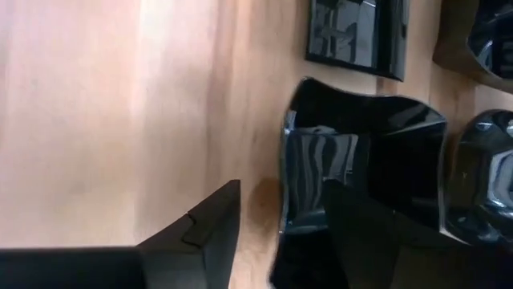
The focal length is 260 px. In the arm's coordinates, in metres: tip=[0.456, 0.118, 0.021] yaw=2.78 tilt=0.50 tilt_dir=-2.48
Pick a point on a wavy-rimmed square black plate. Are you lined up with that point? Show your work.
Wavy-rimmed square black plate: pixel (377, 160)
Where the gripper would land: (266, 183)
Gap right in the image ≈ 0.057 m
Gap up in the image ≈ 0.012 m
Image right, in the arm's axes = (cos(yaw), sin(yaw)) = (cos(2.78), sin(2.78)) = (-0.935, 0.354)
Image up, in the arm's axes = (-sin(yaw), cos(yaw)) = (-0.354, -0.935)
Move = gap right × image right + gap up × image up = 0.057 × (-0.935, 0.354) + 0.012 × (-0.354, -0.935) = (-0.058, 0.009) m
Target = tip + move = (0.456, 0.118) + (-0.058, 0.009) = (0.398, 0.127) m
Length of the move = √((-0.058)² + 0.009²) = 0.059 m
Lined up (within 0.02 m)? 0.059 ≥ 0.02, so no
